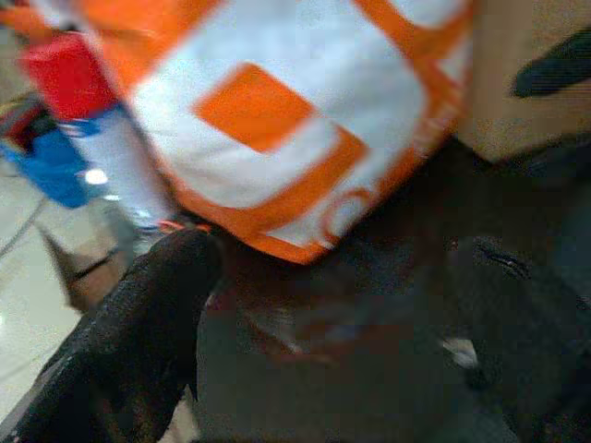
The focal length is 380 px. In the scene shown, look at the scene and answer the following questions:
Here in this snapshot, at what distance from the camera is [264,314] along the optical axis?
331 millimetres

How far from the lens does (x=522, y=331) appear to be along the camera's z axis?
7.2 centimetres

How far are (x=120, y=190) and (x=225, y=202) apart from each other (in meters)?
0.149

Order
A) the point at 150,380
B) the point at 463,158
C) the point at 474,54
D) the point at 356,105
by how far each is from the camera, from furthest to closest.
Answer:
the point at 463,158 → the point at 474,54 → the point at 356,105 → the point at 150,380

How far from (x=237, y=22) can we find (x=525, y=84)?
182 mm

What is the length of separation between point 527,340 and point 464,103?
354 mm

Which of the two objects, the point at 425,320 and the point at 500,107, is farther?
the point at 500,107

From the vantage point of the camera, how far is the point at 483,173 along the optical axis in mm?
383

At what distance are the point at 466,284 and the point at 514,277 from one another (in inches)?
0.65

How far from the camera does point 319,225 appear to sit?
1.091 ft

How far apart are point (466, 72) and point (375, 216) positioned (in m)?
0.159

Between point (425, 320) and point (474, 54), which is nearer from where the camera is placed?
point (425, 320)

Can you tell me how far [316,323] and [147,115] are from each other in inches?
8.14

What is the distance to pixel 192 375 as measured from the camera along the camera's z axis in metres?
0.081

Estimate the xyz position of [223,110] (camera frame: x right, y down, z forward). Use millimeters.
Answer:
(-48, -72, 244)

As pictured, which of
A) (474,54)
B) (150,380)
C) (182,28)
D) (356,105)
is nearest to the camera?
(150,380)

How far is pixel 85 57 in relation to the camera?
0.279 metres

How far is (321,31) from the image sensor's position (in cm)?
23.6

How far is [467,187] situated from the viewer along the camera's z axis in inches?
14.77

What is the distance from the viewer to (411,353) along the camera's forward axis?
0.282 meters

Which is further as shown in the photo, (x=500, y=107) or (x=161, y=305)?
(x=500, y=107)

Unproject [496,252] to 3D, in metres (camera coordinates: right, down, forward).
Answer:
(0.044, 0.007, 0.083)

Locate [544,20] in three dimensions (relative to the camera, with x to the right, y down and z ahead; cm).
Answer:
(19.8, -16.2, 30.0)
